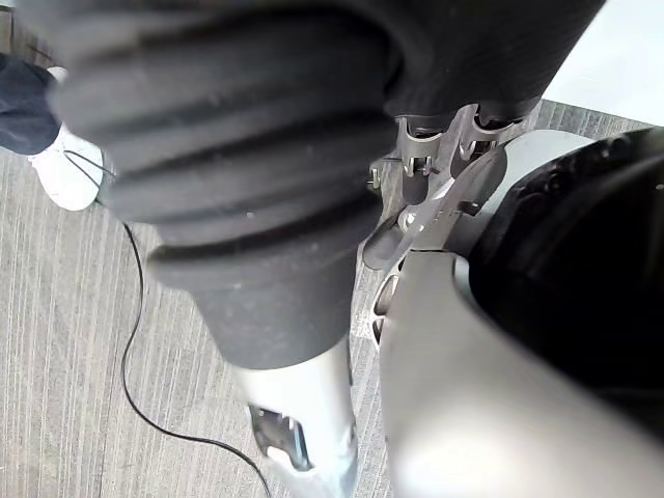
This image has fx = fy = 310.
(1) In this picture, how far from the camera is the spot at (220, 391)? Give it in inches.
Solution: 28.8 inches.
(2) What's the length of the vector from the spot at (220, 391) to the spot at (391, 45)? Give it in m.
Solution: 0.799 meters.
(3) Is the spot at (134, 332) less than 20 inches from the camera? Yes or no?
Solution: No.
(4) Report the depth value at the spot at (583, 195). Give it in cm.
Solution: 10.8 centimeters.
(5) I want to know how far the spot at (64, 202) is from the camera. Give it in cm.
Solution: 66.1 centimeters.
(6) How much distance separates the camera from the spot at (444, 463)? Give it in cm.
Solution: 8.0 centimeters.
